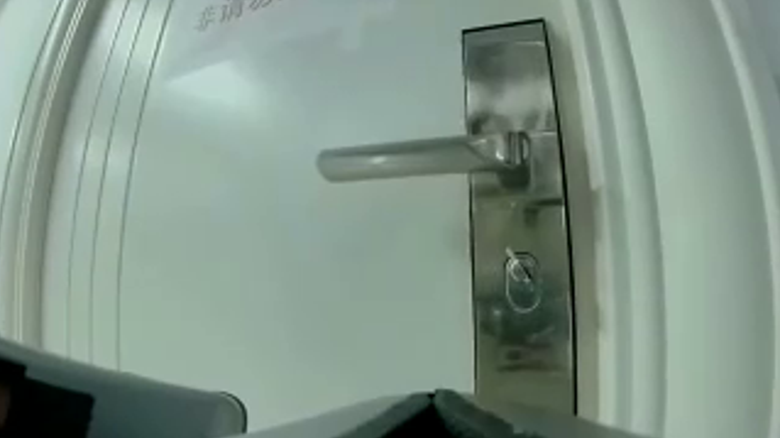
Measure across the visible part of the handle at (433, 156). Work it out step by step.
Actual size: about 12.7 cm
Edges: (318, 164), (526, 151)
Size in pixels = sqrt((526 - 318)^2 + (164 - 151)^2) = 208 px
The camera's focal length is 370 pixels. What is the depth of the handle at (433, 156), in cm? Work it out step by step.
Distance = focal length * actual size / size in pixels = 370 * 12.7 / 208 = 22.6 cm
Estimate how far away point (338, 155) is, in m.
0.226
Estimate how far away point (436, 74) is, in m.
0.294
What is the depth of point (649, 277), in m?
0.194
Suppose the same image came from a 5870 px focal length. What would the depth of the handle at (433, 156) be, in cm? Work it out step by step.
Distance = focal length * actual size / size in pixels = 5870 * 12.7 / 208 = 358.4 cm
